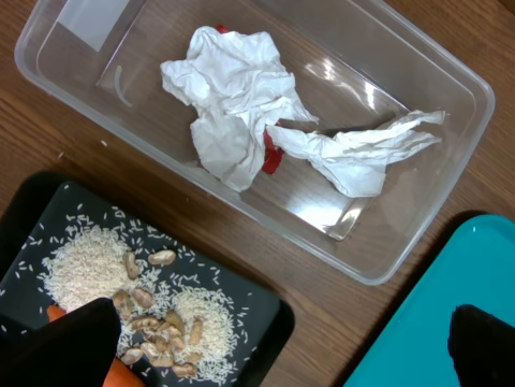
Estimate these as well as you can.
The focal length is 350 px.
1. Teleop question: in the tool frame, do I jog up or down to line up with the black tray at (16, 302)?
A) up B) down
B
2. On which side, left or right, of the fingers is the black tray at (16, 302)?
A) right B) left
B
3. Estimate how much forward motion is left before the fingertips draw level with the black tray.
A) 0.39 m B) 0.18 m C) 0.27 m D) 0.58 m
B
